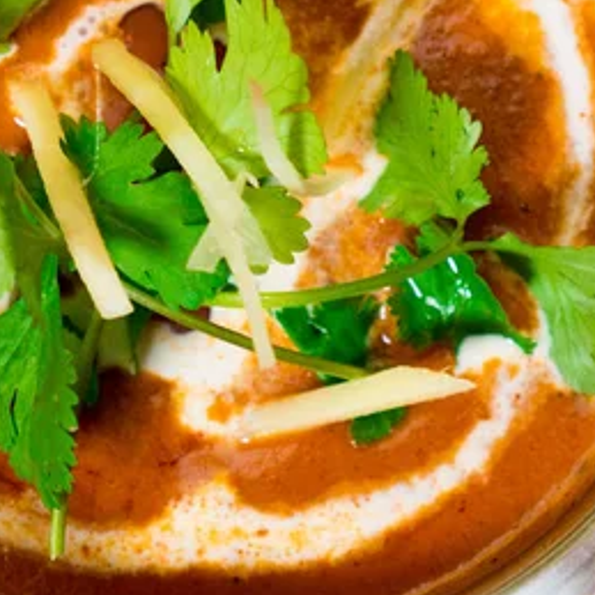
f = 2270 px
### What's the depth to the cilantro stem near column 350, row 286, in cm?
24.6

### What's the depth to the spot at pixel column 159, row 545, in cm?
25.7

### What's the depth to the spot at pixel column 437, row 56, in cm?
25.8

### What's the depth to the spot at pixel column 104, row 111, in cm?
25.6

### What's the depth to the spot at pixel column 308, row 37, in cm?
25.7

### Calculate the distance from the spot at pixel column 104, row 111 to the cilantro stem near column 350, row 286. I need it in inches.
1.4

